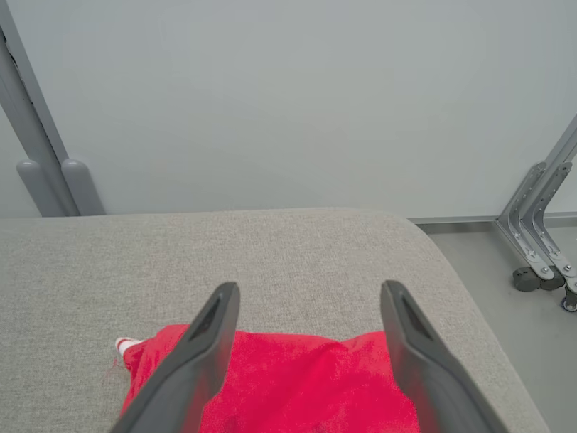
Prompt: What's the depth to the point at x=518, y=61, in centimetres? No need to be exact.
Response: 60 cm

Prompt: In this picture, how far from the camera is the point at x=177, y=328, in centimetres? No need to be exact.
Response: 20 cm

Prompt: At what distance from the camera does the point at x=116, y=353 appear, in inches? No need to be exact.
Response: 9 in

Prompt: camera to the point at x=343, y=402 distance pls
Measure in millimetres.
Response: 186 mm

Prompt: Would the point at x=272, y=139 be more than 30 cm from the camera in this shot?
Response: yes

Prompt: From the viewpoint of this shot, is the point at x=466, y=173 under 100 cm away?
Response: yes

